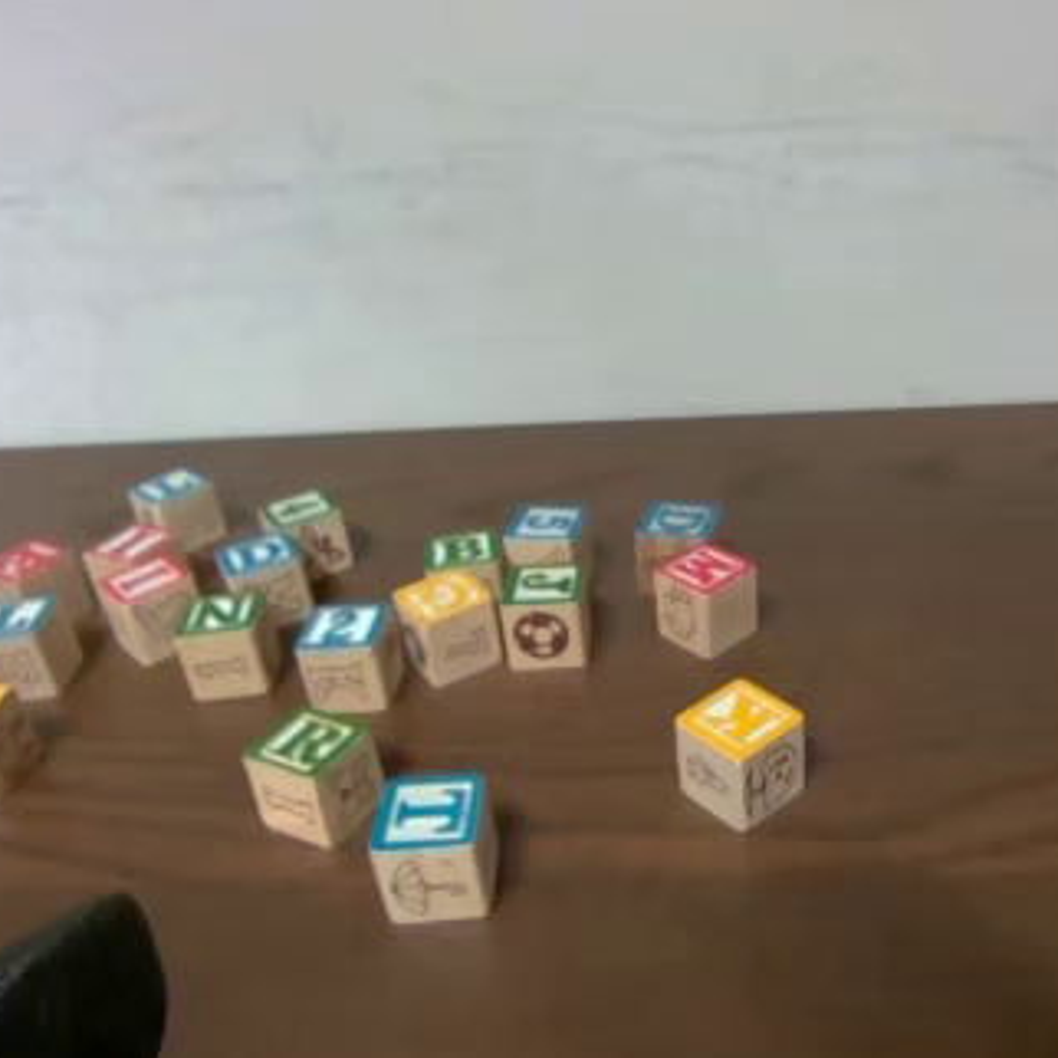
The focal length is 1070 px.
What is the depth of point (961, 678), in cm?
39.8
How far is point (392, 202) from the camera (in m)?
0.57
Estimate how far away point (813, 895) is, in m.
0.31
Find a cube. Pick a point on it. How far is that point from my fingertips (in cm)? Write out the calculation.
Where the fingertips would meet: pixel (674, 978), depth ≈ 9.5 cm
Cube: pixel (740, 727), depth ≈ 33.3 cm
Forward = object depth - fingertip depth = 33.3 - 9.5 = 23.8 cm
Right of the fingertips ≈ 2.0 cm
Down from the fingertips ≈ 0.9 cm
Total distance = sqrt(forward^2 + right^2 + down^2) = sqrt(23.8^2 + 2.0^2 + 0.9^2) = 23.9 cm
